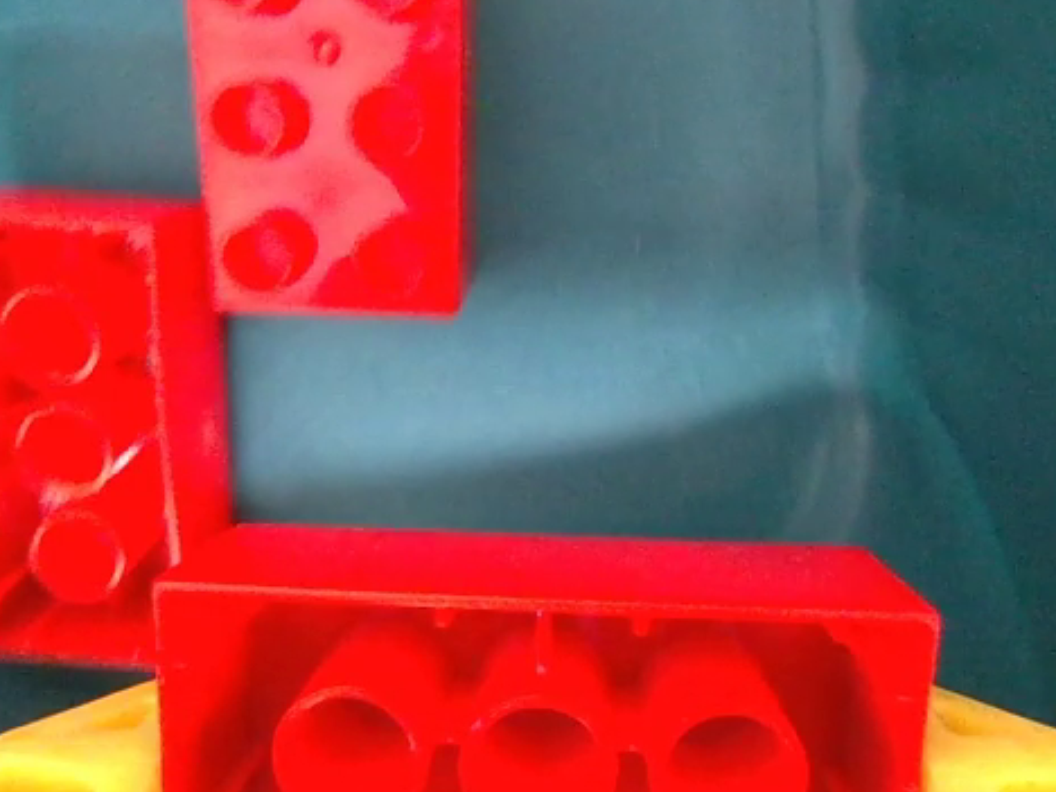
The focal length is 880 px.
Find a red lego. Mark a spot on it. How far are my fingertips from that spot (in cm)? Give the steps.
Where the fingertips would meet: at (556, 726), depth ≈ 9.3 cm
Red lego: at (436, 734), depth ≈ 6.9 cm
Forward = object depth − fingertip depth = 6.9 − 9.3 = -2.4 cm
Right of the fingertips ≈ -0.9 cm
Down from the fingertips ≈ -0.9 cm
Straight-line distance = √(forward² + right² + down²) = √((-2.4)² + (-0.9)² + (-0.9)²) = 2.7 cm
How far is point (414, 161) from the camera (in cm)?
10.4
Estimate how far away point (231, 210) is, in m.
0.106
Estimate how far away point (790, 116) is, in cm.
11.9
